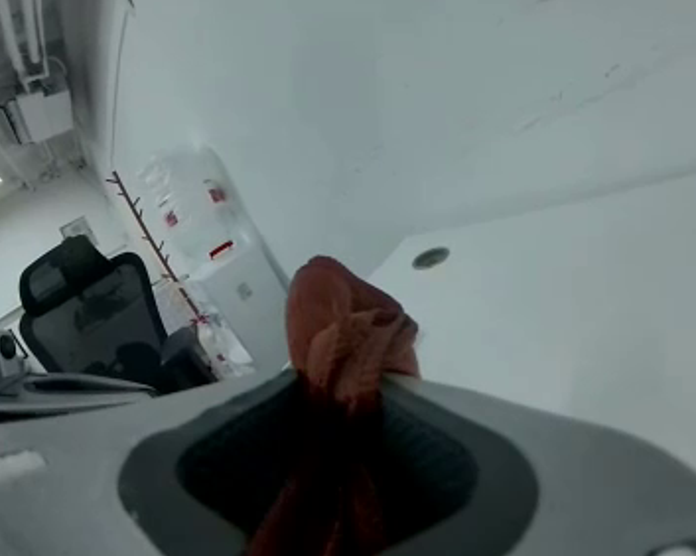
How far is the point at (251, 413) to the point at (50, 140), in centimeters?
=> ~529.7 centimeters
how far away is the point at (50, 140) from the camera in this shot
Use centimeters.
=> ~274.4 centimeters
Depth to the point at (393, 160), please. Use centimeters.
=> ~63.1 centimeters
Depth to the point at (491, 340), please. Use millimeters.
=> ~316 millimeters
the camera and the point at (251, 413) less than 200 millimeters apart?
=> yes
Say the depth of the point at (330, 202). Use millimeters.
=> ~831 millimeters
